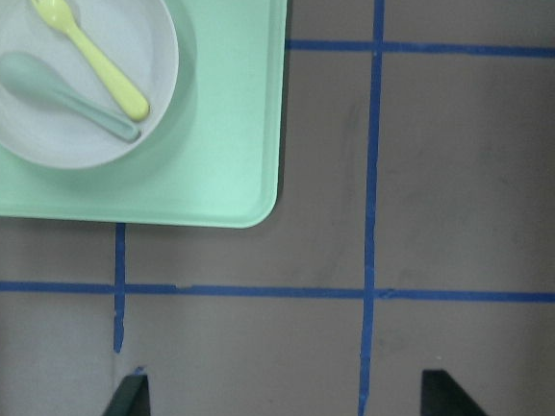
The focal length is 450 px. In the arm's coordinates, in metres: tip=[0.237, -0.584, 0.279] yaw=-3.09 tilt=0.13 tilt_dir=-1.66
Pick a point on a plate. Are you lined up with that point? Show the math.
Plate: at (140, 39)
Where the gripper would land: (259, 288)
Error right in the picture ≈ -0.106 m
Error up in the picture ≈ 0.238 m
Picture right, in the arm's axes = (cos(yaw), sin(yaw)) = (cos(-3.09), sin(-3.09)) = (-0.999, -0.052)
Picture up, in the arm's axes = (-sin(yaw), cos(yaw)) = (0.052, -0.999)
Move = error right * picture right + error up * picture up = -0.106 * (-0.999, -0.052) + 0.238 * (0.052, -0.999) = (0.118, -0.232) m
New position = tip + move = (0.237, -0.584) + (0.118, -0.232) = (0.355, -0.816) m
Length of the move = sqrt(0.118^2 + (-0.232)^2) = 0.260 m
Lined up (within 0.02 m)? 0.260 >= 0.02, so no
